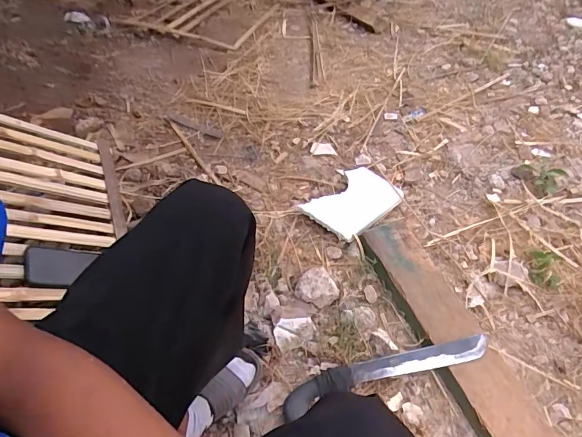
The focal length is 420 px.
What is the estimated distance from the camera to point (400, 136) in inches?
52.65

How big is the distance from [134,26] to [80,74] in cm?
46.2

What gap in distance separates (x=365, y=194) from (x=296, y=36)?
1.174 metres

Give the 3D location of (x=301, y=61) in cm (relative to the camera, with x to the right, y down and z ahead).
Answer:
(4.6, -65.8, 178.3)

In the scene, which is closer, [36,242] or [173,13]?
[36,242]

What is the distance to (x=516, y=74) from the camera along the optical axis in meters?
1.637

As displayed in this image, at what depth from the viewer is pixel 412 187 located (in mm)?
1166

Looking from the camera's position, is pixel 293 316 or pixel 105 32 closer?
pixel 293 316

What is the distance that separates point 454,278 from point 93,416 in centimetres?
83.3

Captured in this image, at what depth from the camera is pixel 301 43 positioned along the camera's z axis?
191.0cm

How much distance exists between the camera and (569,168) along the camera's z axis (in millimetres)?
1217

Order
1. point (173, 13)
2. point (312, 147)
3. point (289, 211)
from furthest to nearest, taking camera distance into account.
point (173, 13) > point (312, 147) > point (289, 211)

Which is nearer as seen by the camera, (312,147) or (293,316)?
(293,316)

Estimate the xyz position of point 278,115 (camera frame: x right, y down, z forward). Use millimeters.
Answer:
(-40, -340, 1409)

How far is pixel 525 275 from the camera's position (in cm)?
93.6

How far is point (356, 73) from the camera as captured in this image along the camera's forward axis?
1.649 meters

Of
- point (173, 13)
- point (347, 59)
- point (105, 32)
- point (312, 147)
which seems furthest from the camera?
point (173, 13)

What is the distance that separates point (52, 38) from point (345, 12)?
1.305 meters

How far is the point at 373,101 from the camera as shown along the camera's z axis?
4.808 ft

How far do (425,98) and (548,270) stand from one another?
790mm

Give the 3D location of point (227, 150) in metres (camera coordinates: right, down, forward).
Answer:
(-0.192, -0.210, 1.325)

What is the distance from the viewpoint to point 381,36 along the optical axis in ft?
6.374

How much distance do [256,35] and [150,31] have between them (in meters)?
0.475
